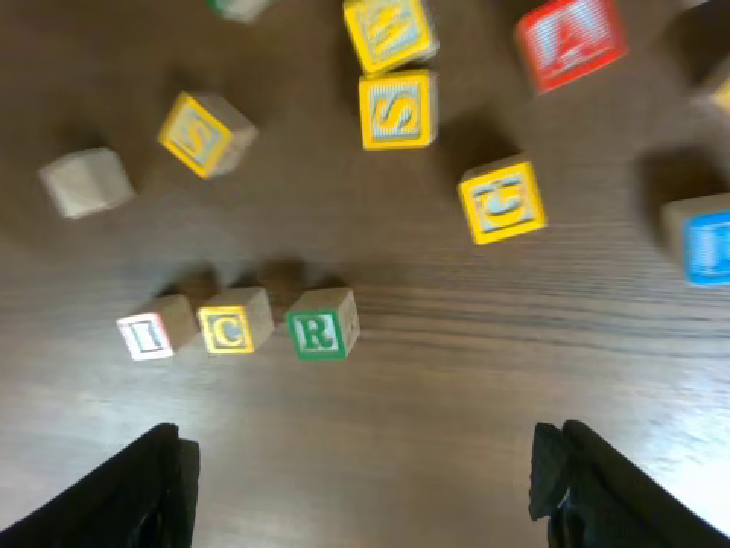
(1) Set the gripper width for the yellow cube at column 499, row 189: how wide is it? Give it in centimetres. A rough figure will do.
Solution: My estimate is 3 centimetres.
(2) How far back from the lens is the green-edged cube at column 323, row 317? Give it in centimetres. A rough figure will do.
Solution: About 26 centimetres from the camera.
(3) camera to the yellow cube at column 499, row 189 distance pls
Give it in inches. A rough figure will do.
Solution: The depth is 8 inches.
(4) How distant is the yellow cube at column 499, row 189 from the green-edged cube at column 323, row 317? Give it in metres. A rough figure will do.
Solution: That's roughly 0.11 metres.
